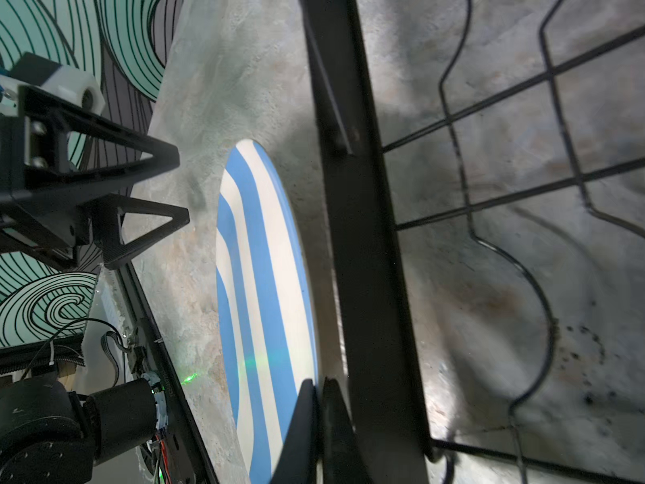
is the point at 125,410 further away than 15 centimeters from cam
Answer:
Yep
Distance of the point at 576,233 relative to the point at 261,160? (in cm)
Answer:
13.1 centimeters
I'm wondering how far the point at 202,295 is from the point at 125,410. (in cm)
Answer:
13.6 centimeters
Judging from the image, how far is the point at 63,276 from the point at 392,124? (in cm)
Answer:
59.8 centimeters
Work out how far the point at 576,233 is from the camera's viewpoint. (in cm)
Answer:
10.3 centimeters
